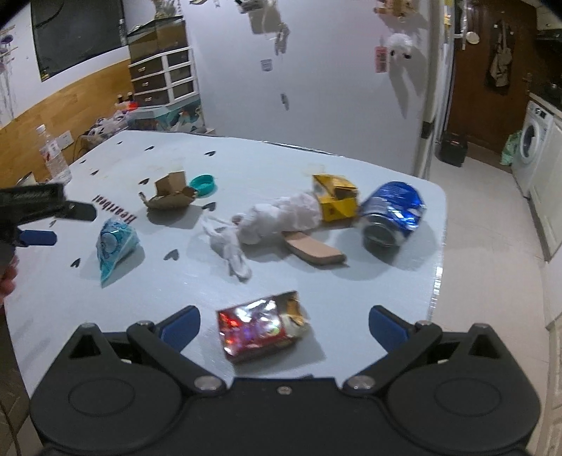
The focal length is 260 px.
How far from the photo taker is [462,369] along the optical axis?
5.2cm

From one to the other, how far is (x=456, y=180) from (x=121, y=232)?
2.23 metres

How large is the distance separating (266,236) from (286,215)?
0.05 meters

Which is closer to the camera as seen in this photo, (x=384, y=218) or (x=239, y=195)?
(x=384, y=218)

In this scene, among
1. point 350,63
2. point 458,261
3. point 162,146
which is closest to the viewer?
point 162,146

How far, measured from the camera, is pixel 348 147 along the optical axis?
104.3cm

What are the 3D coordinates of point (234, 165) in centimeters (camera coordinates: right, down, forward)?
(-11.2, -16.7, 53.5)

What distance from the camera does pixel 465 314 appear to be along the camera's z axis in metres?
1.00

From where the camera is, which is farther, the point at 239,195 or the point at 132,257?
the point at 239,195

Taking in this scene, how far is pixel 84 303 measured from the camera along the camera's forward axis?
0.987 feet

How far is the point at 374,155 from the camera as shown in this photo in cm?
100.3

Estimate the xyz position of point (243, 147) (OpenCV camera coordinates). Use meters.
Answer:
(-0.104, -0.229, 0.593)

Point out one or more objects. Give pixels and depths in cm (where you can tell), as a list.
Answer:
- washing machine [531, 140]
- yellow box [335, 196]: 37.8 cm
- shiny red wrapper box [260, 324]: 24.6 cm
- crushed blue can [392, 214]: 30.1 cm
- white table [266, 164]: 52.4 cm
- teal lid [203, 184]

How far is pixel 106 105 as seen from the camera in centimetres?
118.0

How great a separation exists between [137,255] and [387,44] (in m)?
0.93

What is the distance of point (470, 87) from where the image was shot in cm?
183.7

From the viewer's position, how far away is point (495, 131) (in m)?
1.97

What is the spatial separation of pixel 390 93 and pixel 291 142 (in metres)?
0.53
